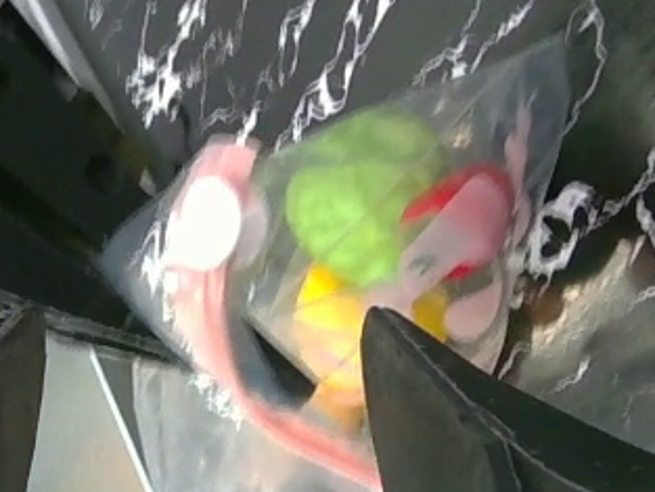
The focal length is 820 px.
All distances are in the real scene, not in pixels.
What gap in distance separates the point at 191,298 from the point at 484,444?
0.08 m

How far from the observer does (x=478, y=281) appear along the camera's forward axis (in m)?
0.28

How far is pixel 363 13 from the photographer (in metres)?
0.46

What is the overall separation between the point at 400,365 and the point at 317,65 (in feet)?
1.24

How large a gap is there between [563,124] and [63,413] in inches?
18.99

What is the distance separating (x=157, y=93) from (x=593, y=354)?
362 millimetres

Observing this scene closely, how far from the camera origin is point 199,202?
14.8 centimetres

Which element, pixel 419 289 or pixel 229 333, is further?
pixel 419 289

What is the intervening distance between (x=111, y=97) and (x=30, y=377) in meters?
0.54

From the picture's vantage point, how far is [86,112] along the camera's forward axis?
0.18 m

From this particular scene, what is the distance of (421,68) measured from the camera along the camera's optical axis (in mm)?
431

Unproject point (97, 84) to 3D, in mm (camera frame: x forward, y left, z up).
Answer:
(653, 189, 133)

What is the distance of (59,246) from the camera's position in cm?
17.6

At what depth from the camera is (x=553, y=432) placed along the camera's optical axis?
0.09 metres

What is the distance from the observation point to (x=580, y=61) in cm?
37.5

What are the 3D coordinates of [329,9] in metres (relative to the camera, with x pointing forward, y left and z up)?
(0.476, 0.000, 0.137)

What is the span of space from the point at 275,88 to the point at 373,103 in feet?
0.26

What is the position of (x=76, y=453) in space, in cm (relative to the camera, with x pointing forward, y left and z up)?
(65.7, 20.6, -17.1)

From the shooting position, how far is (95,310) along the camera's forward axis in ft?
0.59
